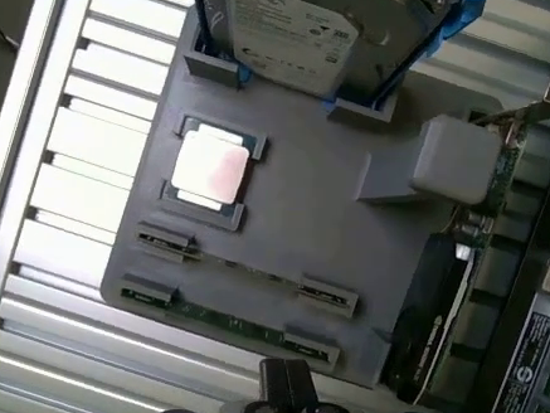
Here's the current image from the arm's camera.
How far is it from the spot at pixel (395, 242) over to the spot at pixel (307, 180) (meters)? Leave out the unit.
0.071
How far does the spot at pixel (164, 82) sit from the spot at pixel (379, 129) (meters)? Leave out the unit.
0.145
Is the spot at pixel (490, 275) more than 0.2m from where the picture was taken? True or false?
true
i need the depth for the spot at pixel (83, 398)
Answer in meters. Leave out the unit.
0.326
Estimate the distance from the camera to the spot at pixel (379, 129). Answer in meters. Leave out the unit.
0.330
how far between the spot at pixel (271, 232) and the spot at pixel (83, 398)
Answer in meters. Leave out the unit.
0.173
